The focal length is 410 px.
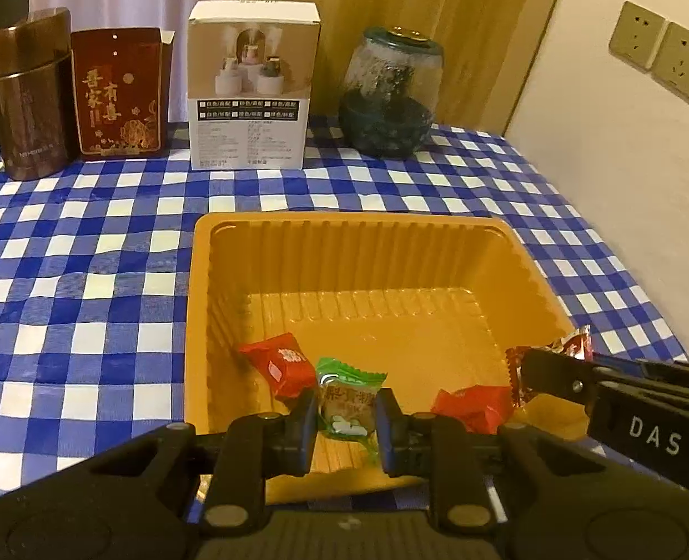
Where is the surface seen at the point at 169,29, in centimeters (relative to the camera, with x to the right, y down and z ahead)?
(-55.0, -79.5, 104.7)

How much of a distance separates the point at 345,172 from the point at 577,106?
1.260 ft

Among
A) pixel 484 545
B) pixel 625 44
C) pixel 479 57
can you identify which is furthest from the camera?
pixel 479 57

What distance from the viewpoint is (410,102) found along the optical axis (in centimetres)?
47.4

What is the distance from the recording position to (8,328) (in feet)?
0.828

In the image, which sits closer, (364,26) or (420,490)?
(420,490)

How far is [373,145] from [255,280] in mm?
277

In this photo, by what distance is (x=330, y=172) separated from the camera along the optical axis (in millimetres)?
480

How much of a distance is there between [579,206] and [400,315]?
15.74 inches

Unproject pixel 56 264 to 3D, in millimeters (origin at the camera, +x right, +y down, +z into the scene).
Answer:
(-261, -16, 309)

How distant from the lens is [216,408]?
206 mm

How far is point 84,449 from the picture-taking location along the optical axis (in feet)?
0.696

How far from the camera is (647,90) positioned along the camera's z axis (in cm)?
39.8

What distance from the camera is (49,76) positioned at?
1.074ft

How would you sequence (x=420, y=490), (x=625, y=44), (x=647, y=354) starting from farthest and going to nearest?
(x=625, y=44), (x=647, y=354), (x=420, y=490)

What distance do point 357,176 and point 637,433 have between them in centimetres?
43.3

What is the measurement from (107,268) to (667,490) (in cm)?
38.2

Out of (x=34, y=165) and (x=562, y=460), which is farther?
(x=34, y=165)

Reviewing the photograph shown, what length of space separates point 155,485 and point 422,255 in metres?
0.313

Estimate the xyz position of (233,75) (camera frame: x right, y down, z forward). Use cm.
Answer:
(-11.3, -20.9, 37.5)

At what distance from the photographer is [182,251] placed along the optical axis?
1.158 feet

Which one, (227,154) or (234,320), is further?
(227,154)

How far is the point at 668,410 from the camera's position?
0.274 feet
